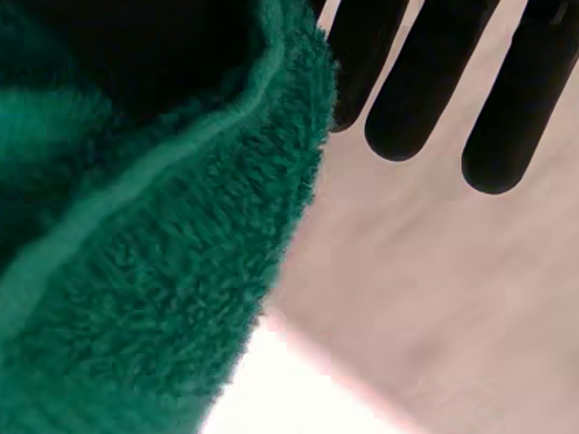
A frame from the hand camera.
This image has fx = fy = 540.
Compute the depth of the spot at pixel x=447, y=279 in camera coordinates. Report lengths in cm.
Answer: ~49.0 centimeters
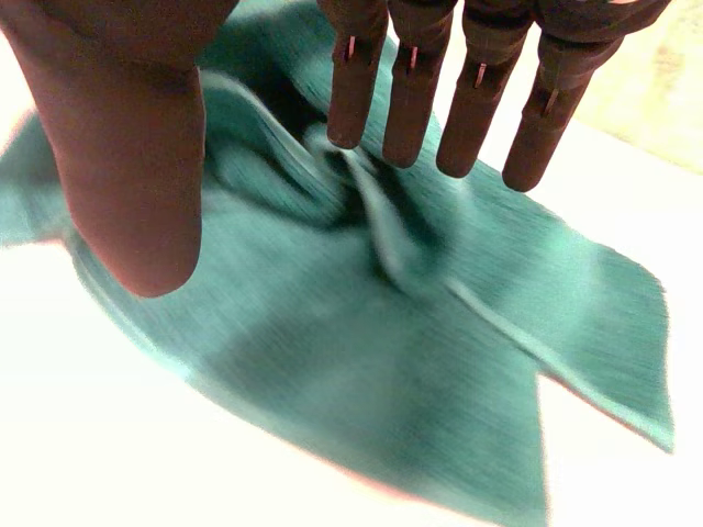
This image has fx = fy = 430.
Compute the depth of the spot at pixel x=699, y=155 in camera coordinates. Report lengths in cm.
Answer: ~54.9 centimeters
